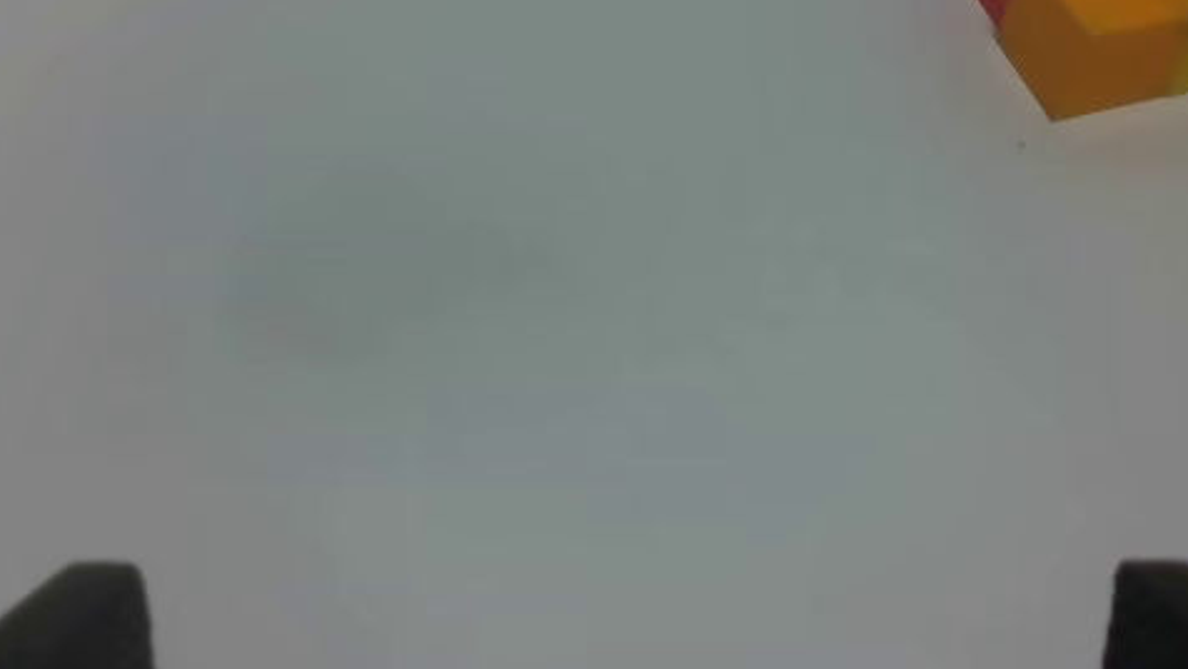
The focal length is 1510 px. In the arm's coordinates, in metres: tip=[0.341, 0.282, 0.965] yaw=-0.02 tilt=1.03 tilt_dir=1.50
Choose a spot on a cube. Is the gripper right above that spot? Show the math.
Cube: at (1099, 23)
Spot straight below the gripper: below the image
Gap right in the image: about 0.161 m
Gap up in the image: about 0.263 m
Image right, in the arm's axes = (cos(yaw), sin(yaw)) = (cos(-0.02), sin(-0.02)) = (1.000, -0.020)
Image up, in the arm's axes = (-sin(yaw), cos(yaw)) = (0.020, 1.000)
Move = gap right * image right + gap up * image up = 0.161 * (1.000, -0.020) + 0.263 * (0.020, 1.000) = (0.166, 0.260) m
Target = tip + move = (0.341, 0.282) + (0.166, 0.260) = (0.507, 0.542) m
Distance to move = sqrt(0.166^2 + 0.260^2) = 0.308 m
Lined up (within 0.02 m)? 0.308 >= 0.02, so no
